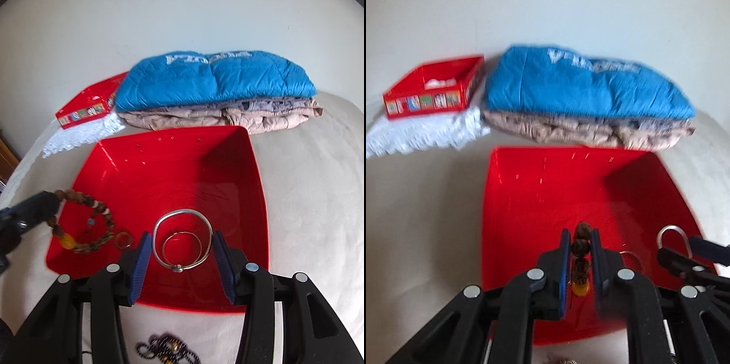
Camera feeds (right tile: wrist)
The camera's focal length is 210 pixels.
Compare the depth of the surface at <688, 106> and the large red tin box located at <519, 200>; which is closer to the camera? That's the large red tin box located at <519, 200>.
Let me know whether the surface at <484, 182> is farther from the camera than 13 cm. Yes
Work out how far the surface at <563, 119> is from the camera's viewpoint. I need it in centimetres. Somewhere near 39.4 cm.
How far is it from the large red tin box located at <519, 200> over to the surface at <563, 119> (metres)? Somewhere around 0.194 m.
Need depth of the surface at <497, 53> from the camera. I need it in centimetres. I'd estimate 52.8 cm.
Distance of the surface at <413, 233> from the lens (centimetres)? I'd estimate 24.0 cm.
